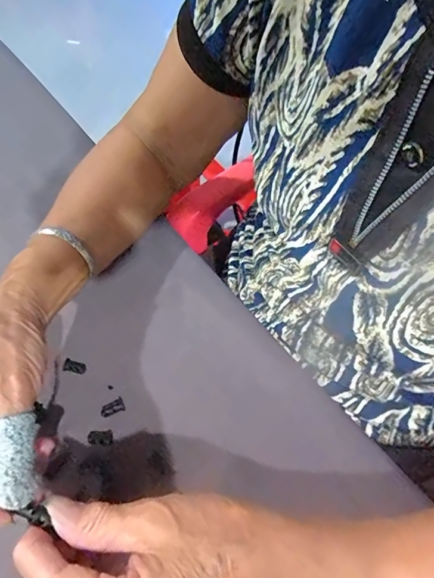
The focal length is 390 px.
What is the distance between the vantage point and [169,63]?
1.024 feet

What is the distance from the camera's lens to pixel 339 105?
8.39 inches

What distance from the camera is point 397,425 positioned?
0.306 m

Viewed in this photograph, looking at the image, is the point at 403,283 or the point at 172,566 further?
the point at 403,283

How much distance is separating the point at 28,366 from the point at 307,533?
0.559 ft

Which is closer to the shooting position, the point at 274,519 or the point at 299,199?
the point at 274,519

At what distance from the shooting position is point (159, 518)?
192 mm

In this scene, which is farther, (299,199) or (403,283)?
(299,199)

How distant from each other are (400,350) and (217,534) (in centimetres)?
14.5

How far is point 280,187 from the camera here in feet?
0.901

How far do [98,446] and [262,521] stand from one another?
0.131m

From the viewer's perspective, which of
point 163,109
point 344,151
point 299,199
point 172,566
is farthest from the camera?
point 163,109

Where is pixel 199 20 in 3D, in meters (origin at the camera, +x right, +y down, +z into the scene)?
(-0.012, -0.177, 0.259)

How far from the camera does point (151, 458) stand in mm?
273

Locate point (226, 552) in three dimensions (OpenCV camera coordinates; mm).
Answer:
(4, 123, 183)

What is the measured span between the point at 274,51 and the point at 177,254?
0.185 meters

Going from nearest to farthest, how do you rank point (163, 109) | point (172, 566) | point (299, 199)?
point (172, 566) → point (299, 199) → point (163, 109)

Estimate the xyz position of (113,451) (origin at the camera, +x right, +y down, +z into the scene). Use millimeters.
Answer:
(-72, 114, 274)

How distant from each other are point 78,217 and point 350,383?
0.801 ft

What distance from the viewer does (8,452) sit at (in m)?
0.188

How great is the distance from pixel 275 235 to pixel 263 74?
4.59 inches

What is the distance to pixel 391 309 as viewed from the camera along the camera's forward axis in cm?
23.0

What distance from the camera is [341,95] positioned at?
8.30 inches
